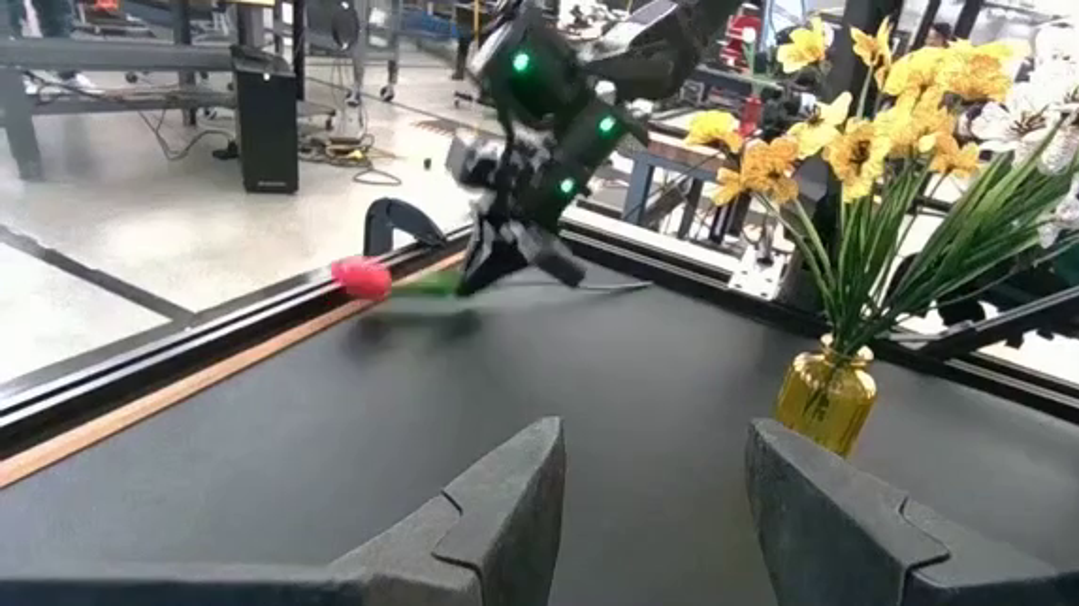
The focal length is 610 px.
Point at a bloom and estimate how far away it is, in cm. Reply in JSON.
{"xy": [362, 275], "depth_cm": 50.7}
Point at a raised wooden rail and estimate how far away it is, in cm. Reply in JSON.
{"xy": [213, 373], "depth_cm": 40.4}
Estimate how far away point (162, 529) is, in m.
0.297
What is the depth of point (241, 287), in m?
2.281
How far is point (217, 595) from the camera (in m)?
0.034
